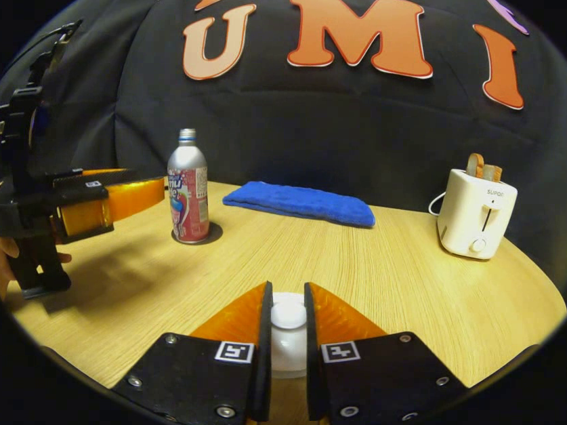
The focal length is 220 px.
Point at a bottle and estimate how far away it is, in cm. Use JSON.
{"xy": [185, 168], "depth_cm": 28.4}
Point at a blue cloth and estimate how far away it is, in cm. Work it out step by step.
Pixel: (285, 200)
Edges: (233, 191), (372, 213)
Apparent size = sqrt((372 - 233)**2 + (213 - 191)**2) = 141 px
Actual size ~ 34.5 cm
Depth = focal length * actual size / apparent size = 220 * 34.5 / 141 = 53.8 cm
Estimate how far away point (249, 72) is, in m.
0.517
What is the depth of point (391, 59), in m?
0.376
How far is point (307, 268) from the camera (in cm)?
29.2
